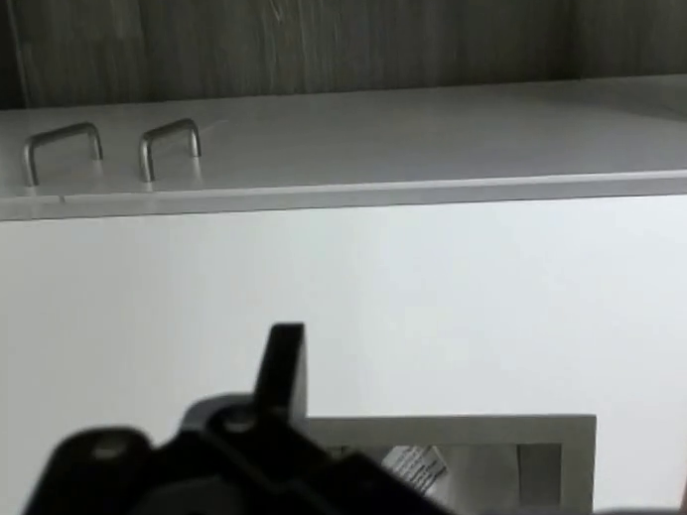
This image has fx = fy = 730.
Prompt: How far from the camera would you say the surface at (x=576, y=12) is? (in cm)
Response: 100.9 centimetres

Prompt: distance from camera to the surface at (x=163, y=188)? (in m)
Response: 0.411 metres

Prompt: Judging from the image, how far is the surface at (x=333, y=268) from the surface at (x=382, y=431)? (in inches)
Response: 3.8 inches

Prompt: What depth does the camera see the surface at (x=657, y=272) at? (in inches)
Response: 14.3 inches

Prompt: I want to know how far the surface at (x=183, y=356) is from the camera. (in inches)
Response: 15.8 inches

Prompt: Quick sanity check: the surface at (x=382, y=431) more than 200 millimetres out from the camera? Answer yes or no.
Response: yes

